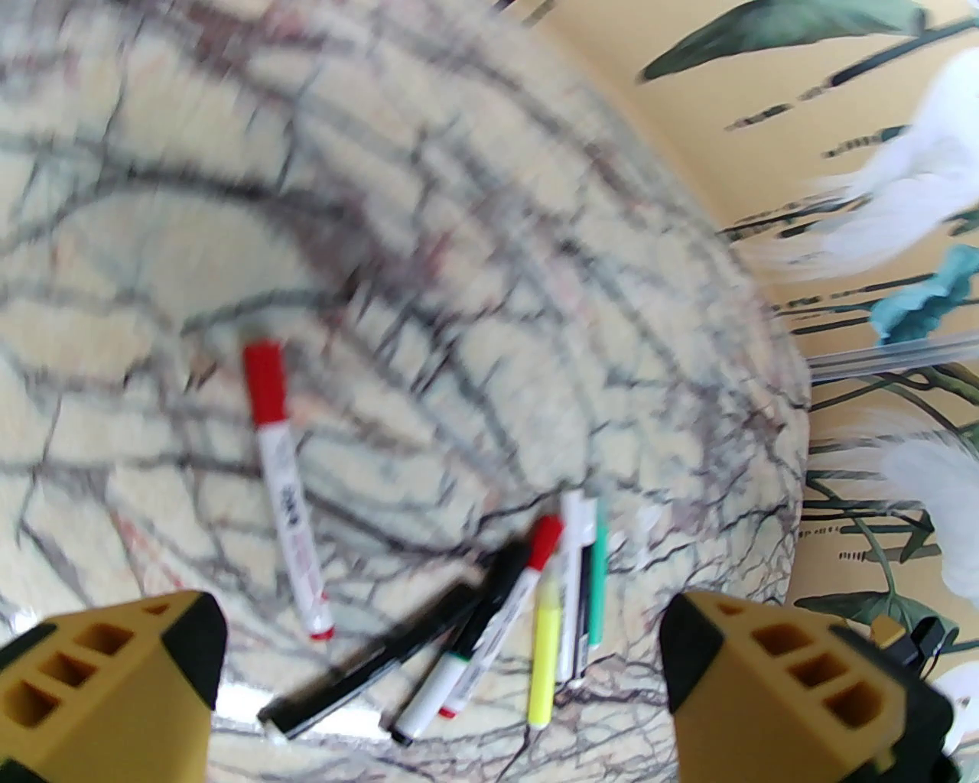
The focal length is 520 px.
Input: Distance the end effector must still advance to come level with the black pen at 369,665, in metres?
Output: 0.08
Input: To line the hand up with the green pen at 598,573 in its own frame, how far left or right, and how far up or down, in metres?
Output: 0.12 right; 0.19 down
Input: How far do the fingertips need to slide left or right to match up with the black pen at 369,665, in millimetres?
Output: 31 left
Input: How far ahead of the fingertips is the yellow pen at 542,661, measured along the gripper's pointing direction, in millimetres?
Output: 110
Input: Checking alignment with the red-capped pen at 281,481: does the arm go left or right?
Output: left
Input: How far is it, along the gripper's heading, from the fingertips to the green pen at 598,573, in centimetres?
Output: 16
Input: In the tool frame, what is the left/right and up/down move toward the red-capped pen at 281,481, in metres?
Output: 0.06 left; 0.06 down
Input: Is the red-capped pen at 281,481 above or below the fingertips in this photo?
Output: above
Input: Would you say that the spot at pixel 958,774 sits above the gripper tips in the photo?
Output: no
